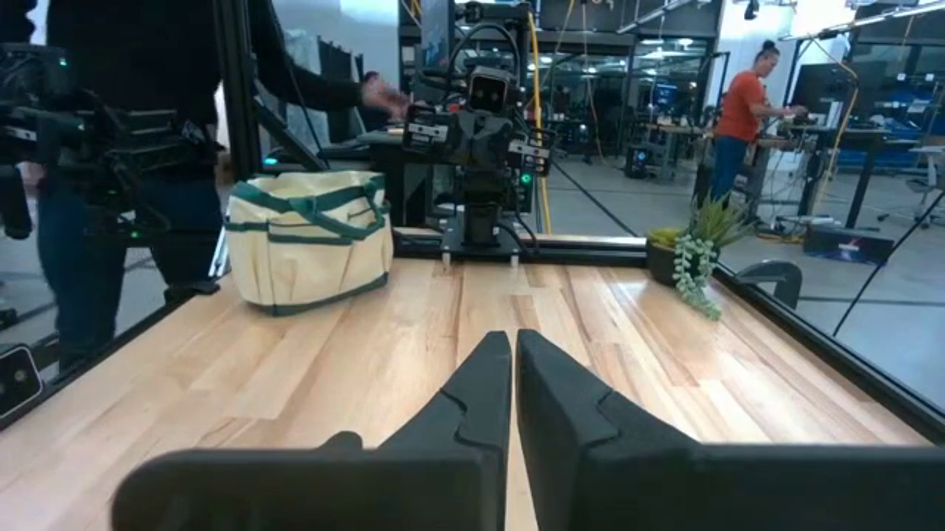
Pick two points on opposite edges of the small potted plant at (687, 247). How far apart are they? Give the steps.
Physical size ≈ 9.8 cm
Endpoints: (648, 235), (718, 257)
Apparent size = √((718 − 648)² + (257 − 235)²) = 73 px
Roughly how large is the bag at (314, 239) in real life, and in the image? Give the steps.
Physical size ≈ 18.7 cm
Endpoints: (229, 252), (389, 228)
Apparent size = √((389 − 229)² + (252 − 228)²) = 162 px
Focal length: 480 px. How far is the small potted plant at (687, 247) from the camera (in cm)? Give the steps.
Depth = focal length × physical size ÷ apparent size = 480 × 9.8 ÷ 73 = 64.4 cm
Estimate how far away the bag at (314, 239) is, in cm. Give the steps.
Depth = focal length × physical size ÷ apparent size = 480 × 18.7 ÷ 162 = 55.4 cm
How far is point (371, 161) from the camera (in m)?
1.229
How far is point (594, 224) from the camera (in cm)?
450.6
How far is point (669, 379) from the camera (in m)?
0.462
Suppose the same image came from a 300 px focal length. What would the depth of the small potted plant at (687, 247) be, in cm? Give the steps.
Depth = focal length × physical size ÷ apparent size = 300 × 9.8 ÷ 73 = 40.3 cm
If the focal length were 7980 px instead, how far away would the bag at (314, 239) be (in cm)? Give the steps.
Depth = focal length × physical size ÷ apparent size = 7980 × 18.7 ÷ 162 = 921.1 cm
